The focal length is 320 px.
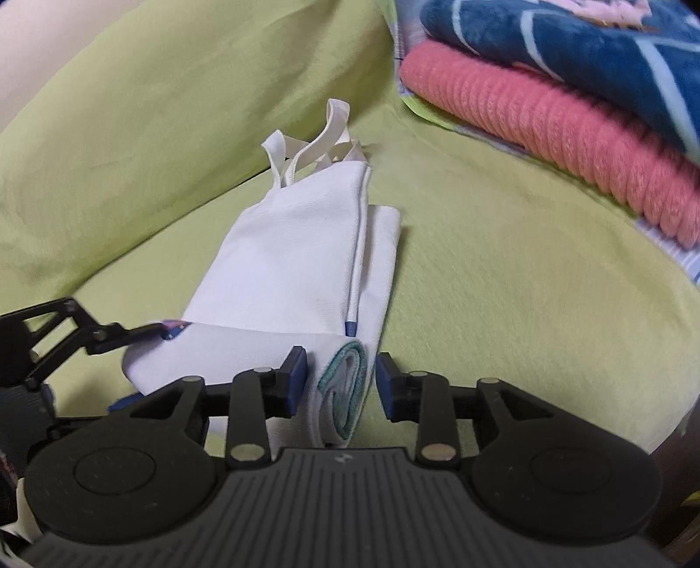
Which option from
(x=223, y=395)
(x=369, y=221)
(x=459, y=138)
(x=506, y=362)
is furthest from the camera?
(x=459, y=138)

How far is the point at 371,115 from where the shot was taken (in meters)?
0.531

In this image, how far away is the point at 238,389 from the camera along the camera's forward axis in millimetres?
86

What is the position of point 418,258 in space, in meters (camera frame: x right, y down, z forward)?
(0.057, -0.020, 0.240)

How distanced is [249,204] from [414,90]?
12.61 inches

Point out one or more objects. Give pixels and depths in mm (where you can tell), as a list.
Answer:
- raised green cushion (131, 109): 404 mm
- white shopping bag (283, 263): 201 mm
- green seat (503, 270): 203 mm
- dark blue patterned blanket (568, 39)
- pink knit (546, 127): 225 mm

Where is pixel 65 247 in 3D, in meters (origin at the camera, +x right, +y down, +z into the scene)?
(-0.579, -0.078, 0.491)

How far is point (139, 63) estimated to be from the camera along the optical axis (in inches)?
14.46

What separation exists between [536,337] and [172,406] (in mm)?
178

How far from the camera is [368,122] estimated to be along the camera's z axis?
532 millimetres

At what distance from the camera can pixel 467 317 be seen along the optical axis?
0.188m

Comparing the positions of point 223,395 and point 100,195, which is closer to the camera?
point 223,395

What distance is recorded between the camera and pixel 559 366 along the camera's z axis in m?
0.143

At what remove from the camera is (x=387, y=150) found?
427 millimetres

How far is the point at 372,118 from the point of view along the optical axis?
1.742 feet

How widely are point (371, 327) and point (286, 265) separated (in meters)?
0.067

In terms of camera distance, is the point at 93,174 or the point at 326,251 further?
the point at 93,174

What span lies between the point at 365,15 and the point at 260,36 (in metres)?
0.170
